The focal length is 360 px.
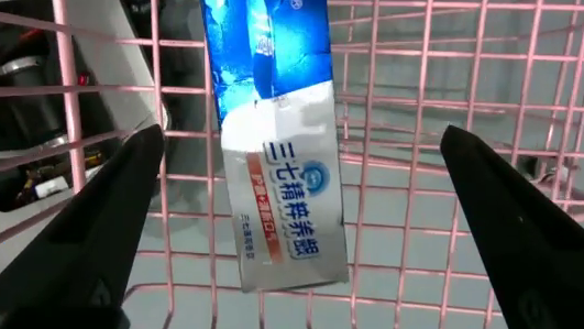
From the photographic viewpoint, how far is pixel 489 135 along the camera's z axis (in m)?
0.76

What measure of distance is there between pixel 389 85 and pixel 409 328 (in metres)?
0.56

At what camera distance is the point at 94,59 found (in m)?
0.52

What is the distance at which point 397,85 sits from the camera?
0.74 metres

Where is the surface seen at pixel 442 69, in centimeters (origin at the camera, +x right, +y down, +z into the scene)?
(29.1, -18.5, 72.2)

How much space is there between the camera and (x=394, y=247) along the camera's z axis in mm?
829

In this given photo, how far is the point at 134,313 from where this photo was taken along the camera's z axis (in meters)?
0.90

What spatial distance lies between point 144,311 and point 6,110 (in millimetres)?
566

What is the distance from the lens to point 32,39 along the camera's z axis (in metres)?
0.55

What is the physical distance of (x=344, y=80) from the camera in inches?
28.08

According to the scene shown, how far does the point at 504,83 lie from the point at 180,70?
630mm

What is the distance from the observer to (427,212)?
80.7 cm

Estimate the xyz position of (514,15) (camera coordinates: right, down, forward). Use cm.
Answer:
(41.0, -27.7, 69.0)

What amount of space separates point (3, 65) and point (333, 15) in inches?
23.20

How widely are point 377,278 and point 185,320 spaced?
1.567 ft

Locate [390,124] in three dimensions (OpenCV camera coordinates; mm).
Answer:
(197, -80, 751)

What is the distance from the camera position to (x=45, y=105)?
60.4cm
